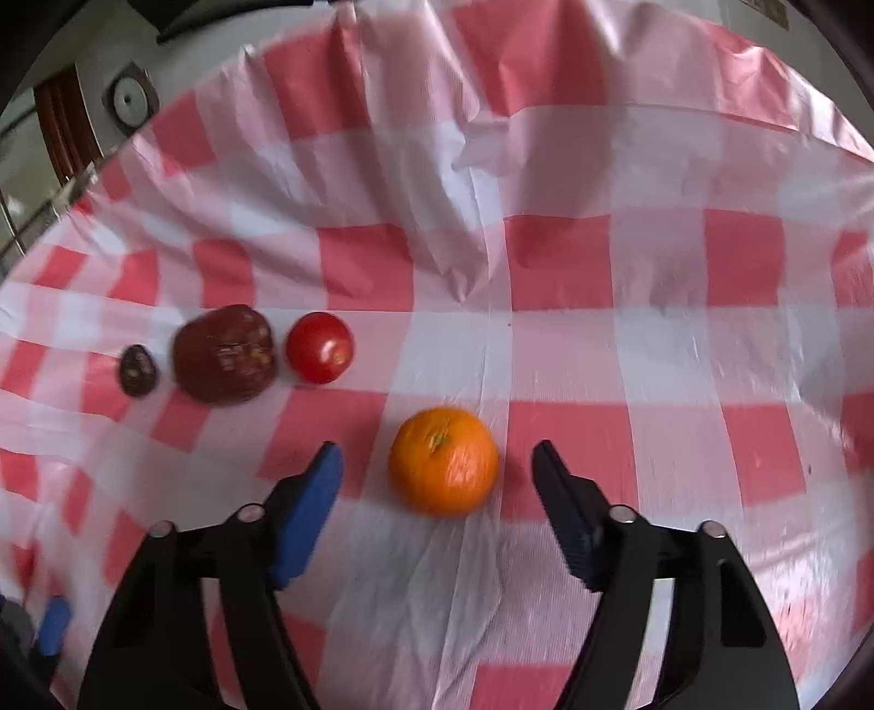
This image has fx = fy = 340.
(1) Looking from the camera, where would a wedge on the large dark red fruit at (224,354) stop it from drifting sideways into the orange at (444,462), left or right?
A. right
B. left
Solution: A. right
(2) If this picture were rotated 180 degrees, would the orange at (444,462) end up to the left or right of the large dark red fruit at (224,354)?
A. right
B. left
Solution: B. left
(3) If both were the same real size, which would look smaller in the photo: the red tomato at (320,347) or the orange at (444,462)?
A. the orange
B. the red tomato
Solution: B. the red tomato
